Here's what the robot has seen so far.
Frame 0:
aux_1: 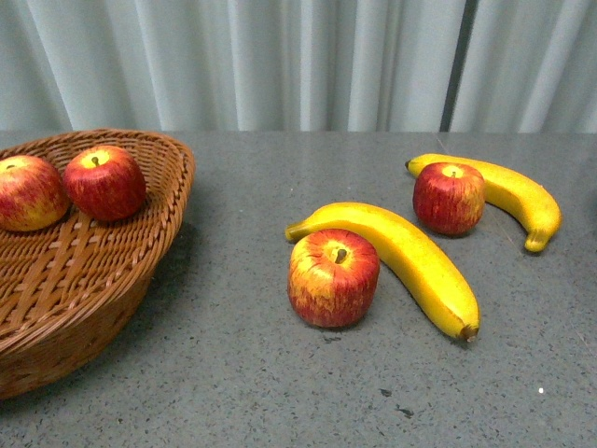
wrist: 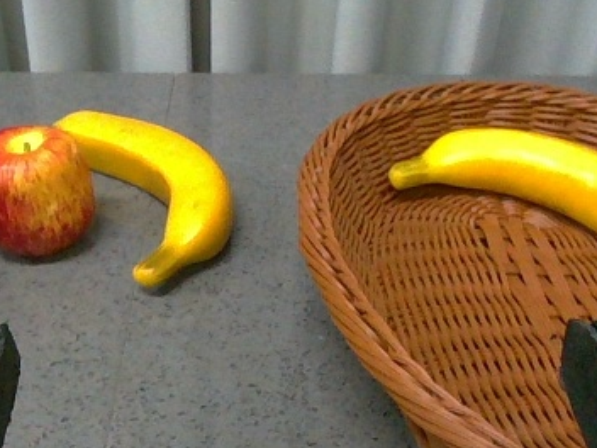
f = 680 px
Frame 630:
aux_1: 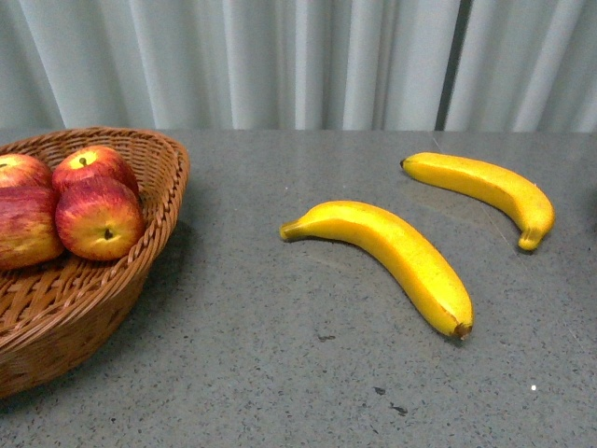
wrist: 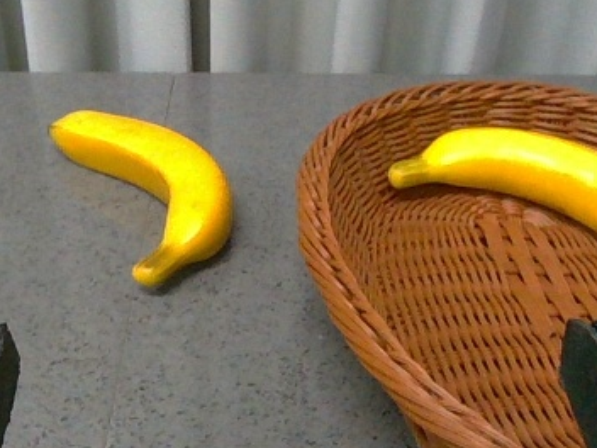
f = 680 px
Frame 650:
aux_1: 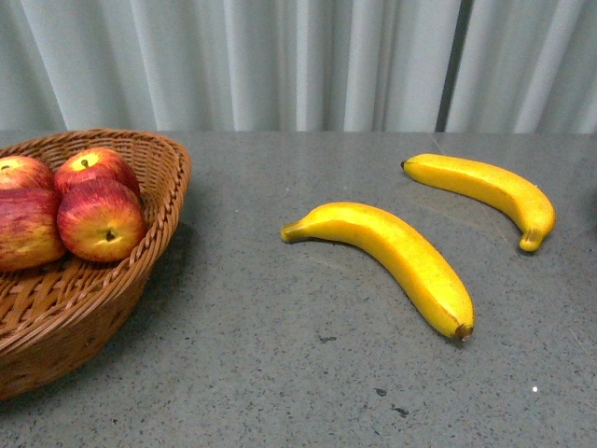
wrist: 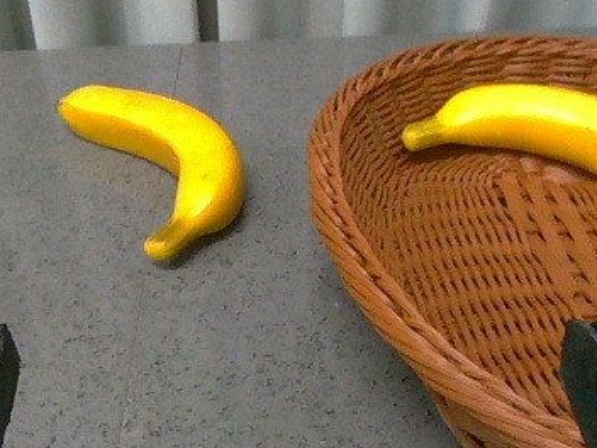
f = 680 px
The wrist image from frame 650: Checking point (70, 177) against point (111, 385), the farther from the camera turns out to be point (70, 177).
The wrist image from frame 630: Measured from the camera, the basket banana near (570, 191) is 0.399m away.
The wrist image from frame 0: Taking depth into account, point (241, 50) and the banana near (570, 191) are 0.354m apart.
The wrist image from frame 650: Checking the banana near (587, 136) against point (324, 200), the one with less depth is point (324, 200).
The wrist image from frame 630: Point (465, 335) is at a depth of 0.325m.
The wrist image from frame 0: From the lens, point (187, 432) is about 0.281m away.
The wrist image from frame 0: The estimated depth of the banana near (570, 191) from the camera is 0.399m.
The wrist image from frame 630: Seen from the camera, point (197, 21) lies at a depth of 0.632m.
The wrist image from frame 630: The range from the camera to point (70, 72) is 0.618m.
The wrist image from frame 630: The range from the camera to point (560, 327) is 0.341m.
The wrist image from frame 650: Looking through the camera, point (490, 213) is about 0.372m away.
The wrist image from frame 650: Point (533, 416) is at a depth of 0.195m.
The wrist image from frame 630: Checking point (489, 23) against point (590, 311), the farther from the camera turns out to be point (489, 23).
